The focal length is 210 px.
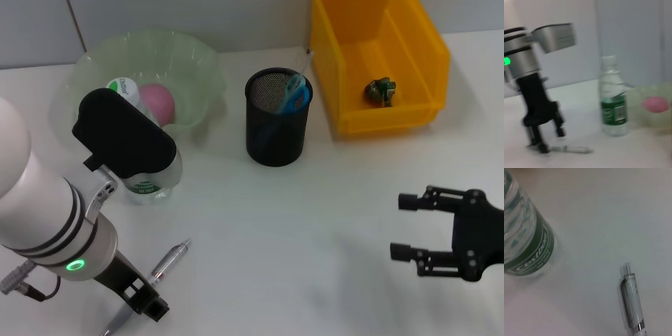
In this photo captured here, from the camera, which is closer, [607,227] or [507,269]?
[507,269]

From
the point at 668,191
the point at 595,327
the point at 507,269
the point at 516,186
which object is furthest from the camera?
the point at 668,191

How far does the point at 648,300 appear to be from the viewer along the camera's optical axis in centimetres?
20.6

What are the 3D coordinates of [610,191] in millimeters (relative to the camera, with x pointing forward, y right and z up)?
(233, 25, 66)

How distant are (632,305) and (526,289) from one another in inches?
4.18

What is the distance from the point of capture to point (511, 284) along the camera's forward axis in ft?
0.722

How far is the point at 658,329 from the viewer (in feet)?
0.657

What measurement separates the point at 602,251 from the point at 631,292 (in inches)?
1.97

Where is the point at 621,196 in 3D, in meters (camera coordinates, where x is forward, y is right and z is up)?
(0.231, 0.036, 0.060)

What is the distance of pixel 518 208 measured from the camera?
12.6cm

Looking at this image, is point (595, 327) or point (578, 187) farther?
point (578, 187)

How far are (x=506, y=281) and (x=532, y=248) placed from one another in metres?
0.086

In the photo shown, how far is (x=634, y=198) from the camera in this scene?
229 millimetres

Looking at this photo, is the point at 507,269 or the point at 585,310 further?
the point at 585,310

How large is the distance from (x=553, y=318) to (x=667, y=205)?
0.540 ft

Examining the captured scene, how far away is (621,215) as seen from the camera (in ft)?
0.742

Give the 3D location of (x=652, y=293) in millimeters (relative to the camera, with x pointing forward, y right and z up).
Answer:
(207, 63, -40)

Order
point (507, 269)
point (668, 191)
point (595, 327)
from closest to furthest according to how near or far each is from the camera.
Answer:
point (507, 269) < point (595, 327) < point (668, 191)

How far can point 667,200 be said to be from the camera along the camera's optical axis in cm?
22.6

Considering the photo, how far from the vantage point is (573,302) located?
21.2 cm

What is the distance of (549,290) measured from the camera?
0.216m

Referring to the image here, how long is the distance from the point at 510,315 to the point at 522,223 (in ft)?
0.391

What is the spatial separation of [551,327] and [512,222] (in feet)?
0.403
